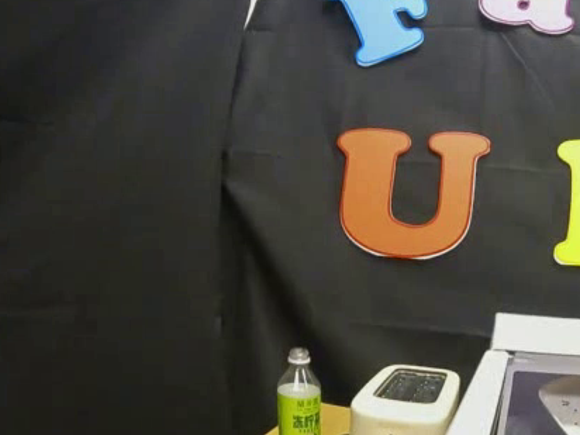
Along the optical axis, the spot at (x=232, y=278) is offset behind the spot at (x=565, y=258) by 10.8 inches.
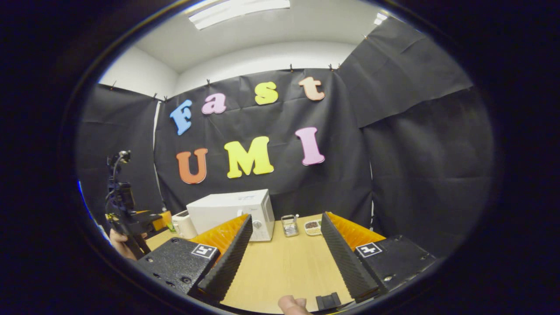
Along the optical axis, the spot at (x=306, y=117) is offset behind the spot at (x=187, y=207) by 17.9 inches.
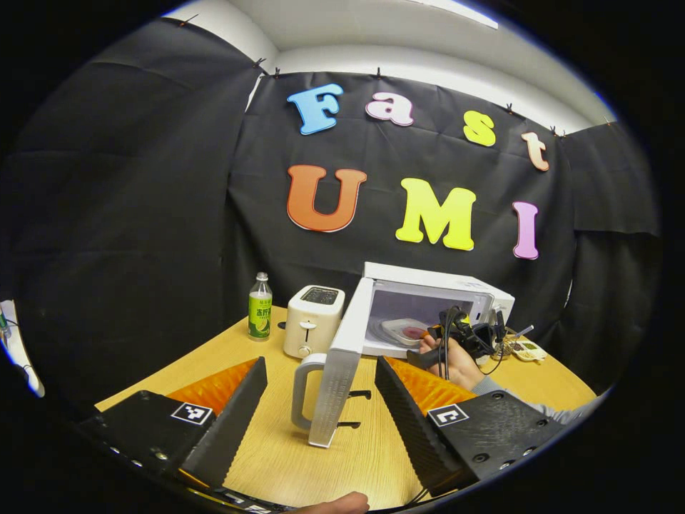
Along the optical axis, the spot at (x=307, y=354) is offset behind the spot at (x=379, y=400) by 3.9 inches.
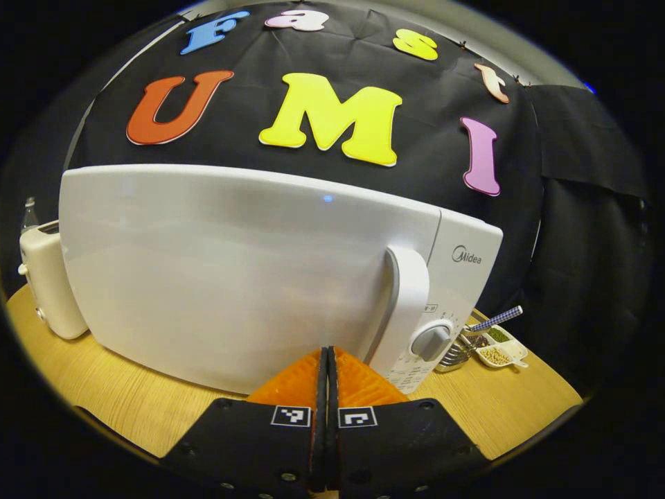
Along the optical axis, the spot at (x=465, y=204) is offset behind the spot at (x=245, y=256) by 17.4 inches.
